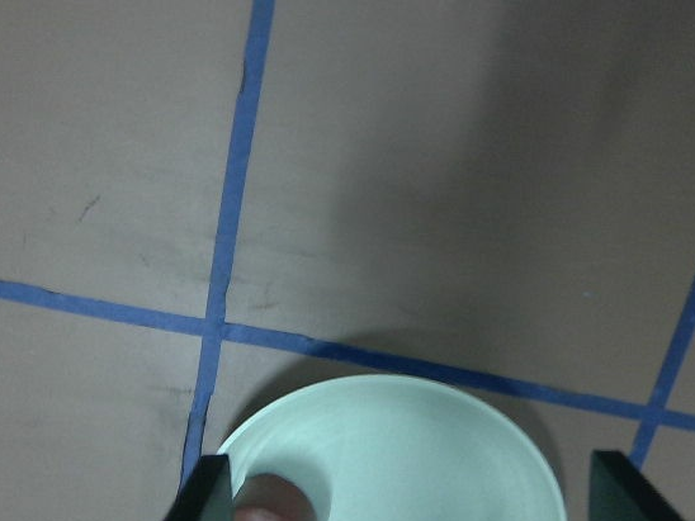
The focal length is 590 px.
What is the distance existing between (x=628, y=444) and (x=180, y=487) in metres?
0.250

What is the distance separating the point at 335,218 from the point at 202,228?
0.067 metres

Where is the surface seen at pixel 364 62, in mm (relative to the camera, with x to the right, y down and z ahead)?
(8, -93, 273)

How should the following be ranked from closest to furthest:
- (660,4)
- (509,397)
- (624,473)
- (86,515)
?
(624,473) < (660,4) < (509,397) < (86,515)

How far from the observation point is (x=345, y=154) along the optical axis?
284 mm

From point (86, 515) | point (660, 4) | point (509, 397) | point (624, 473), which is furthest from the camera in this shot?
point (86, 515)

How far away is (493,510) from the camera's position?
328 mm

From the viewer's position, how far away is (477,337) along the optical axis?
30.6cm

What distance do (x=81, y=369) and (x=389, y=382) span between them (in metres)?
0.165

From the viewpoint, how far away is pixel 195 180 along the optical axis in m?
0.289

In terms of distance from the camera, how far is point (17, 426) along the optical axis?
12.87 inches

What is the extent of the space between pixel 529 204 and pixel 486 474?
0.492 feet

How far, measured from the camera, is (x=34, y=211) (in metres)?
0.295

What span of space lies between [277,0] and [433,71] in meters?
0.078

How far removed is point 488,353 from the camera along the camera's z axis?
0.308 meters

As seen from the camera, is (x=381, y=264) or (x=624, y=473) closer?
(x=624, y=473)

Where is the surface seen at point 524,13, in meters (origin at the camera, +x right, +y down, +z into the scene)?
(0.081, -0.113, 0.265)

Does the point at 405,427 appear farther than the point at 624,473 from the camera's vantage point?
Yes

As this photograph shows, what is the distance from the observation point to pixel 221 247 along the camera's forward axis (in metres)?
0.298

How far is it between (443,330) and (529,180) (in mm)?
88

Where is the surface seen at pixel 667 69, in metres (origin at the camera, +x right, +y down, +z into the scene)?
(0.150, -0.090, 0.269)

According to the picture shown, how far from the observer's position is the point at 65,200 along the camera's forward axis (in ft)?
0.963

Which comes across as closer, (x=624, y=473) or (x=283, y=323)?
(x=624, y=473)
